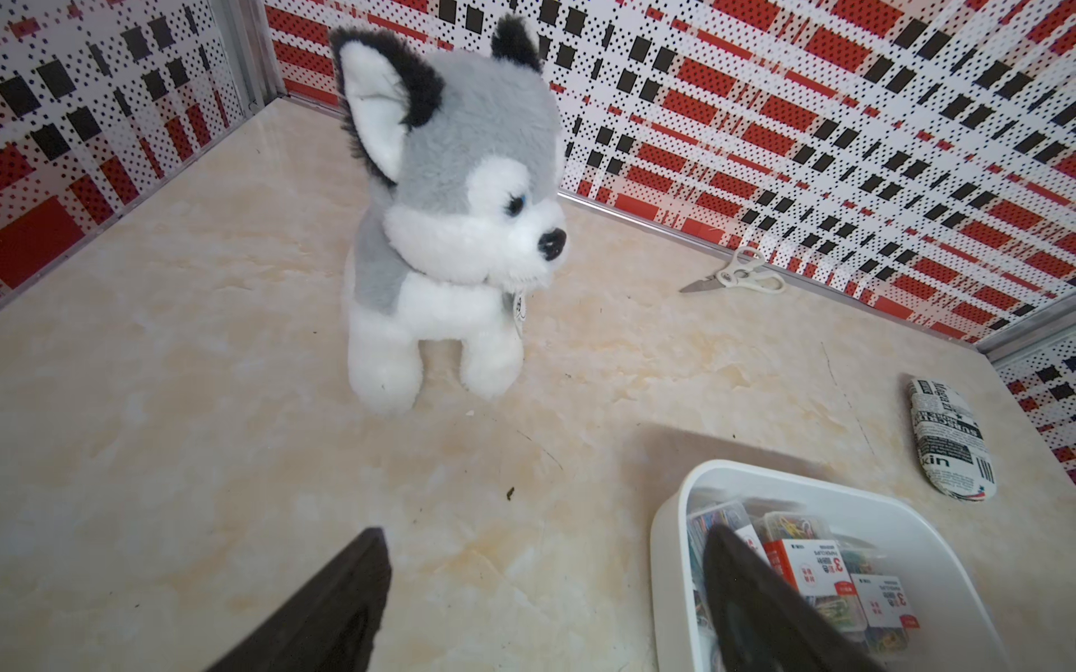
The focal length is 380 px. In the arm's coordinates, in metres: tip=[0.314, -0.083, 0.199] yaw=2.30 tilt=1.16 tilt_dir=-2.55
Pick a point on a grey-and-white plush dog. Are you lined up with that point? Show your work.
Grey-and-white plush dog: at (454, 120)
Going straight down, the gripper lands at: (454, 610)
Gap right in the picture ≈ -0.045 m
Gap up in the picture ≈ 0.148 m
Picture right, in the arm's axes = (cos(yaw), sin(yaw)) = (cos(2.30), sin(2.30)) = (-0.666, 0.746)
Picture up, in the arm's axes = (-sin(yaw), cos(yaw)) = (-0.746, -0.666)
Move = gap right · picture right + gap up · picture up = -0.045 · (-0.666, 0.746) + 0.148 · (-0.746, -0.666) = (-0.080, -0.132) m
New position = tip + move = (0.314, -0.083) + (-0.080, -0.132) = (0.234, -0.215) m
Length of the move = √((-0.080)² + (-0.132)²) = 0.154 m
Lined up (within 0.02 m)? 0.154 ≥ 0.02, so no
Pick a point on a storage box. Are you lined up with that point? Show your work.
Storage box: at (872, 521)
Going straight down, the gripper lands at: (454, 610)
Gap right in the picture ≈ 0.337 m
Gap up in the picture ≈ 0.060 m
Picture right, in the arm's axes = (cos(yaw), sin(yaw)) = (cos(2.30), sin(2.30)) = (-0.666, 0.746)
Picture up, in the arm's axes = (-sin(yaw), cos(yaw)) = (-0.746, -0.666)
Move = gap right · picture right + gap up · picture up = 0.337 · (-0.666, 0.746) + 0.060 · (-0.746, -0.666) = (-0.269, 0.211) m
New position = tip + move = (0.314, -0.083) + (-0.269, 0.211) = (0.045, 0.128) m
Length of the move = √((-0.269)² + 0.211²) = 0.342 m
Lined up (within 0.02 m)? 0.342 ≥ 0.02, so no
